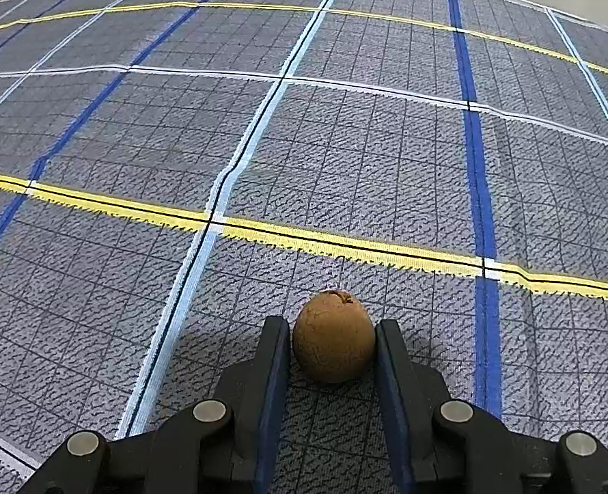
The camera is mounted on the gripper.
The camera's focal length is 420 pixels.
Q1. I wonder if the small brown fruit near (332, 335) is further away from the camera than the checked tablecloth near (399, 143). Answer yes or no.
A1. no

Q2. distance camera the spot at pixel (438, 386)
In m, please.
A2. about 0.091 metres

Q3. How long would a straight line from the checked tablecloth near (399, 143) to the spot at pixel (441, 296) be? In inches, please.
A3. about 3.2 inches

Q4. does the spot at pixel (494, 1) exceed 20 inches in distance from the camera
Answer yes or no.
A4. no

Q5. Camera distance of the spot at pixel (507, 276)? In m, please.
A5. about 0.141 metres

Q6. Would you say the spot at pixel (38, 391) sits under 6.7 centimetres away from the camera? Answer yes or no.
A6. no

